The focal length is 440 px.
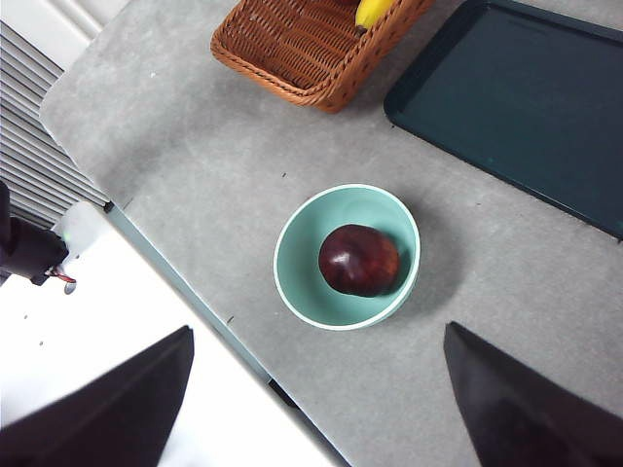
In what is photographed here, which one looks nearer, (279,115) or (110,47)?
(279,115)

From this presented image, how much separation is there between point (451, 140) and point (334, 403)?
0.828ft

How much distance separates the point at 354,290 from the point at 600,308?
173 millimetres

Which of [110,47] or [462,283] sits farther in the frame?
[110,47]

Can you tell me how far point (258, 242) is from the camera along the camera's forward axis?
0.445 meters

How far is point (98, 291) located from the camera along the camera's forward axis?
502mm

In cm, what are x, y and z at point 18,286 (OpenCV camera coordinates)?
(-38.0, 6.9, 55.8)

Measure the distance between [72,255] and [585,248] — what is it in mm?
543

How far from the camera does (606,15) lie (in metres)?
0.394

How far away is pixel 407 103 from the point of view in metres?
0.438

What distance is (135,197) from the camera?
0.538m

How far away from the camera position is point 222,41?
502 millimetres

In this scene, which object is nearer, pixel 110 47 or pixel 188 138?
pixel 188 138

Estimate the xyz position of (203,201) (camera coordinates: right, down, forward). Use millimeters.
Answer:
(-130, -34, 494)

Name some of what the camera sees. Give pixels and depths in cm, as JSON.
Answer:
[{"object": "bowl", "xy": [293, 253], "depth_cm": 36.8}]

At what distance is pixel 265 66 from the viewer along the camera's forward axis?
52.5 cm

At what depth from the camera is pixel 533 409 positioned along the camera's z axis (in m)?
0.079

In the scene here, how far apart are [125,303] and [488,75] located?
0.438m
